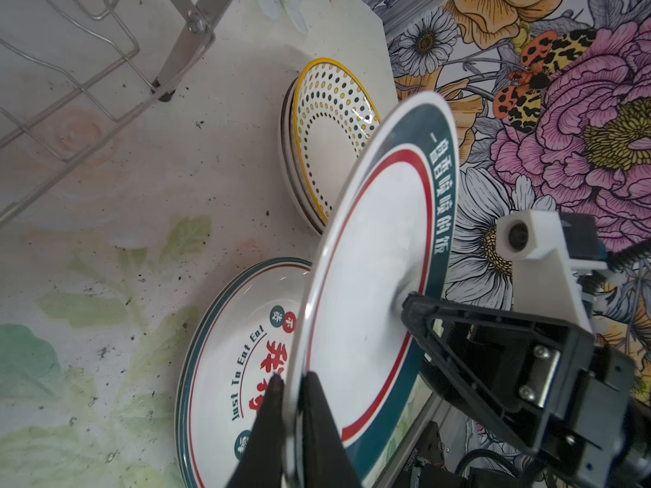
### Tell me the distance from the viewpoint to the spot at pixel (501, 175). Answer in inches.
Roughly 23.0 inches.

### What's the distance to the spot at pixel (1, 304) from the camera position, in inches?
Roughly 4.9 inches from the viewpoint.

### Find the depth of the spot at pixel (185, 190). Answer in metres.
The spot at pixel (185, 190) sits about 0.211 metres away.

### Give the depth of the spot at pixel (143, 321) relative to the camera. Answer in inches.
Depth: 6.9 inches.

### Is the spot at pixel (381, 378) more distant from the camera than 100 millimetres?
Yep

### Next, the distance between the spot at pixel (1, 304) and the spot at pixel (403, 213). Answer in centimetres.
Estimated: 21.9 centimetres.

